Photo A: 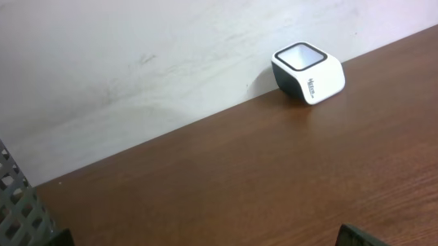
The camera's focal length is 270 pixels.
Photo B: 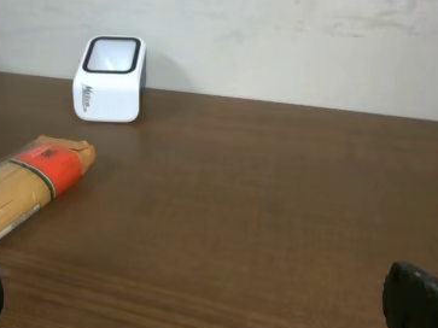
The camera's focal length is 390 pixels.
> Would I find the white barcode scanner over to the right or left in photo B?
left
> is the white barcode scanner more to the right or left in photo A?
right
